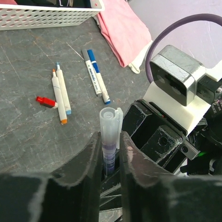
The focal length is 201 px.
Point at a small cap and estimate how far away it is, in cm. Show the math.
Location: (45, 101)
Edge pixels: (35, 98), (57, 106)
Span in the image = √((57 - 35)² + (106 - 98)²) = 23 px
Real span ≈ 4.0 cm
Depth = focal length · real span / span in the image = 201 · 4.0 / 23 = 35.0 cm
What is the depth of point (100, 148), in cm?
12.2
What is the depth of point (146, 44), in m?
0.722
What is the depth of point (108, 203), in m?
0.201
